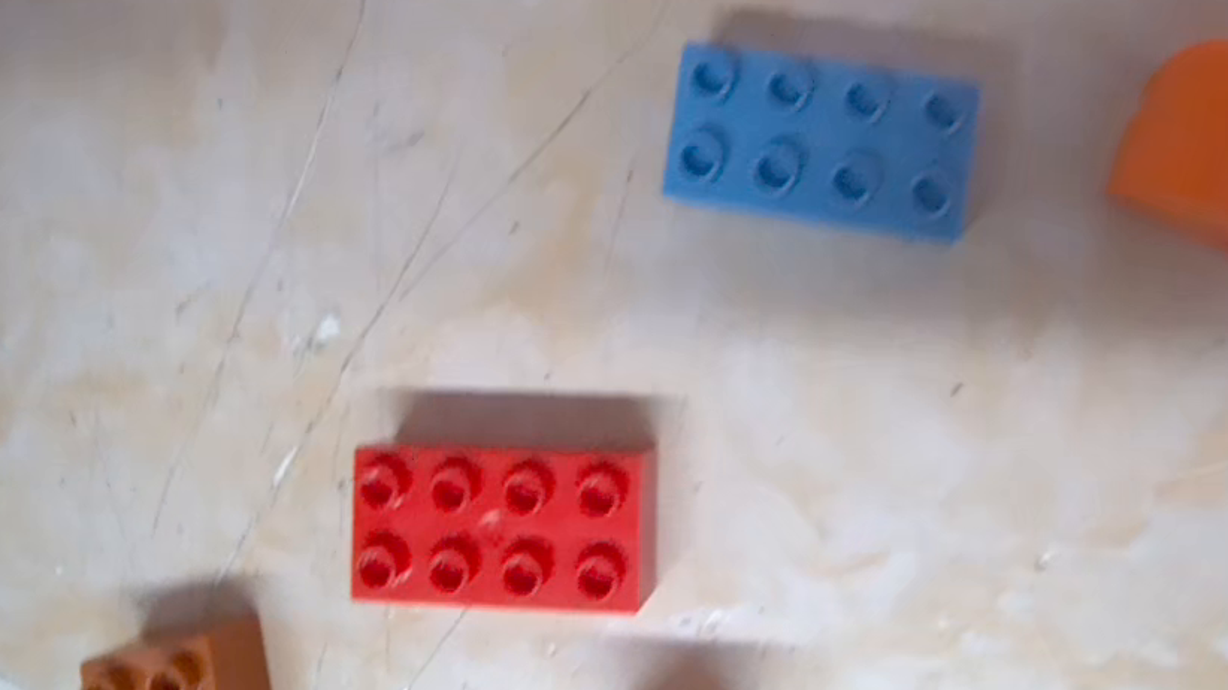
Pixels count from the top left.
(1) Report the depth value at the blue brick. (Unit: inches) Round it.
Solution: From the lens, the blue brick is about 8 inches away.
